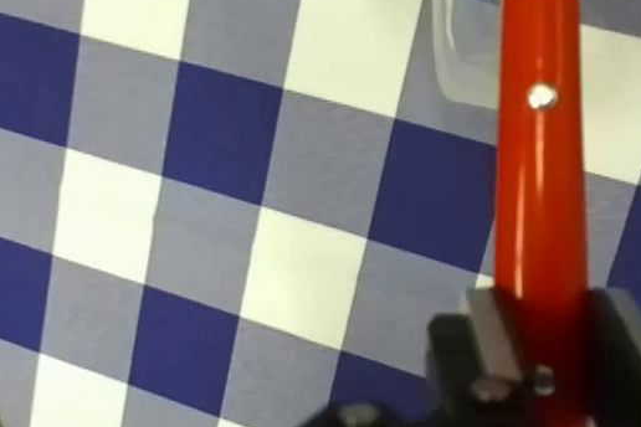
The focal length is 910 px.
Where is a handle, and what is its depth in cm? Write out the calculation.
Pixel: (539, 255)
Opposite edges: (497, 223), (584, 223)
Apparent size = 584 - 497 = 87 px
Real size ~ 1.6 cm
Depth = focal length * real size / apparent size = 910 * 1.6 / 87 = 16.7 cm
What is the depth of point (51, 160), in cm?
35.2
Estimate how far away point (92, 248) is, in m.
0.356
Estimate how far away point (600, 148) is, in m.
0.288
